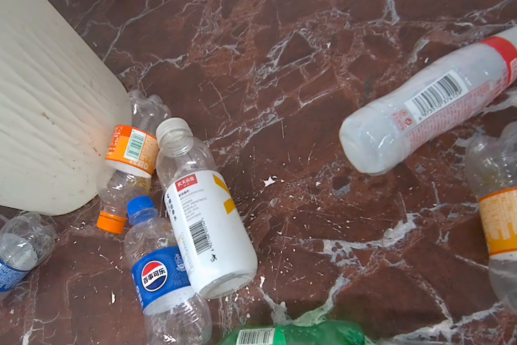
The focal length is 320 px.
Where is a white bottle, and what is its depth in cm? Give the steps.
Location: (446, 94)
Opposite edges: (442, 57), (477, 112)
Size in the image = √((477 − 442)² + (112 − 57)²) = 65 px
True size ≈ 5.1 cm
Distance from the camera = focal length × true size ÷ size in the image = 320 × 5.1 ÷ 65 = 25.1 cm
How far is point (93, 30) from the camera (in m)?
0.540
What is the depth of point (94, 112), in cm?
37.3
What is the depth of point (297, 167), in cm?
34.6
